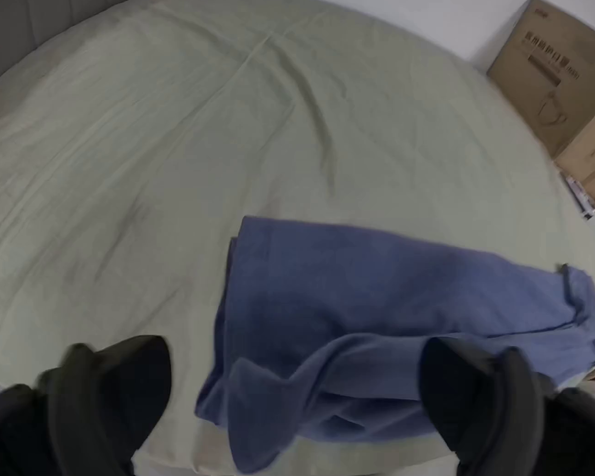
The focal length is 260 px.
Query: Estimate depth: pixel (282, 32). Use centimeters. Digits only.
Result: 40.6
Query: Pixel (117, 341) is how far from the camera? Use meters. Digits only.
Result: 0.132
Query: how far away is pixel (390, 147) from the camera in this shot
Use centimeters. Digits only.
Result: 28.7
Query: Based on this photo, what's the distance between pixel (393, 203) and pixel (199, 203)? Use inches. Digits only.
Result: 7.0
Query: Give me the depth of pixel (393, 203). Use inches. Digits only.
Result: 9.6
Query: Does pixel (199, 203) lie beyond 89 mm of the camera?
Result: Yep
